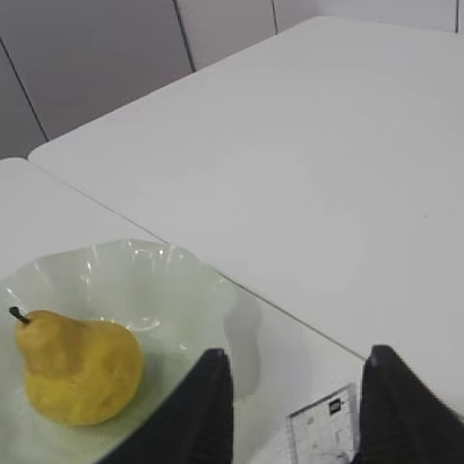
the pear, width
Report lengths in cm.
7.3 cm
I'd like the distance from the camera to the pear. Report lengths in cm.
35.6 cm
